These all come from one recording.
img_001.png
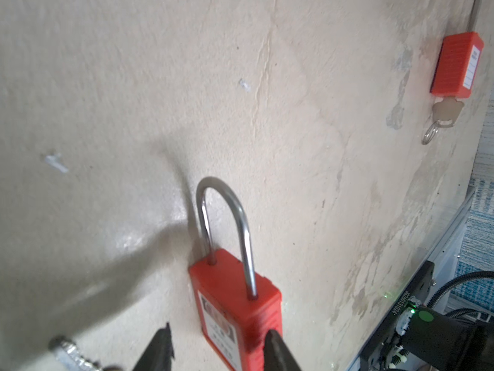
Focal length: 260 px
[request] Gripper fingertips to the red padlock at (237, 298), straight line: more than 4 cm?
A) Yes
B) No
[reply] B) No
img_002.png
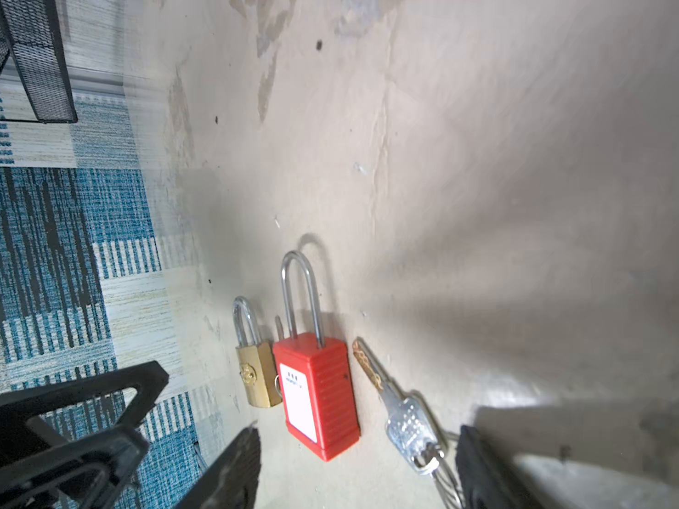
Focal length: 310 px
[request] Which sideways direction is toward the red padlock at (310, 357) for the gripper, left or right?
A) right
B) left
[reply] B) left
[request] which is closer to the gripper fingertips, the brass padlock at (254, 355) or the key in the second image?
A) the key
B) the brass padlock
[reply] A) the key
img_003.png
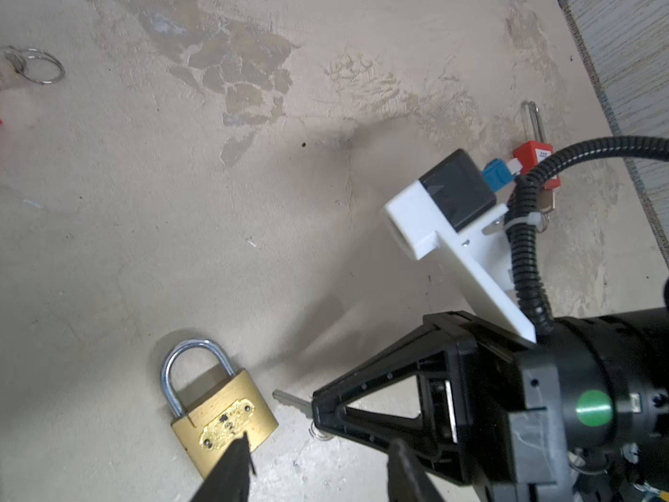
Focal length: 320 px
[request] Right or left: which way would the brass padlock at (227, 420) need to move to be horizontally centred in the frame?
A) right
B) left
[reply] A) right
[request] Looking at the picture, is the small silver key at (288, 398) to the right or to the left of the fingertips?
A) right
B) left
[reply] B) left
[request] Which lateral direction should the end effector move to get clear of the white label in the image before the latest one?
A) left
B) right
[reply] B) right
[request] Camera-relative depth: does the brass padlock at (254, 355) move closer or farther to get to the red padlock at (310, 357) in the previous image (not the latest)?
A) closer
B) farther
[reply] A) closer
